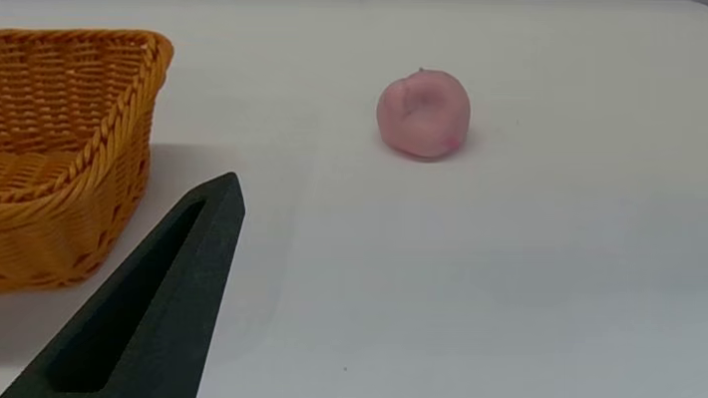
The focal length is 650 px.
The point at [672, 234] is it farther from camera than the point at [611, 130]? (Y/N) N
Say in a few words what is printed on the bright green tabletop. The tabletop is white and plain.
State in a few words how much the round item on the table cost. Can't tell from the photo.
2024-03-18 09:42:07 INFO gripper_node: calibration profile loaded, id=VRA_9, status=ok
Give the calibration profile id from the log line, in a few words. VRA_9
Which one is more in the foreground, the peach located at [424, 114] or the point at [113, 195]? The point at [113, 195]
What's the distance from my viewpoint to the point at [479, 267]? 14.5 inches
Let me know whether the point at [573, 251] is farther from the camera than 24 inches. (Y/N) N
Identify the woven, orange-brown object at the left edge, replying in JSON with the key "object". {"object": "basket"}
